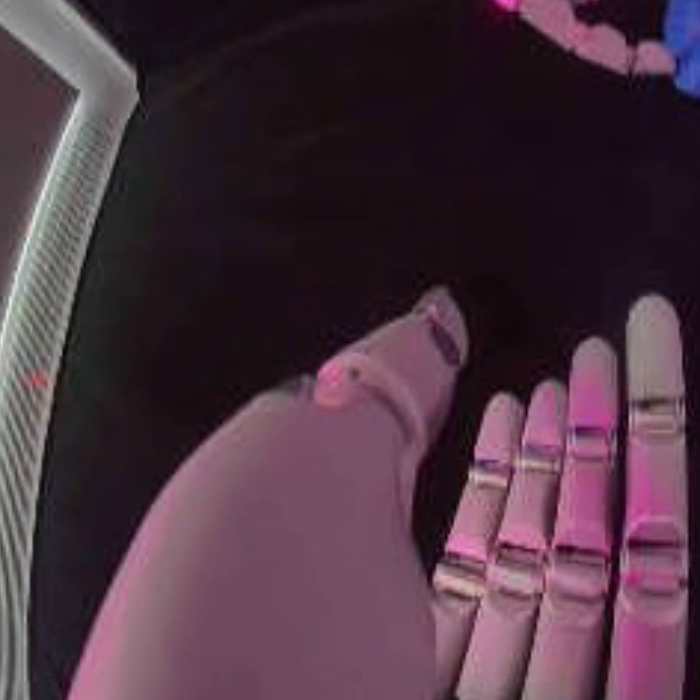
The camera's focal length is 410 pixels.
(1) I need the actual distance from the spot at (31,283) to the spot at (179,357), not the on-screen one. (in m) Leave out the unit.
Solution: 0.757
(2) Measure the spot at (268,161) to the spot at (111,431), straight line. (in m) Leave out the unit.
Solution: 0.575
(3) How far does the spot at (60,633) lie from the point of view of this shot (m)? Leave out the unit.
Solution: 0.787
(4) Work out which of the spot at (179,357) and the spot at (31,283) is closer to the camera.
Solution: spot at (179,357)
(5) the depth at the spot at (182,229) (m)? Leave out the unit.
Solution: 0.882
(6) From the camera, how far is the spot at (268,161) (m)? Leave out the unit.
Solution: 0.790
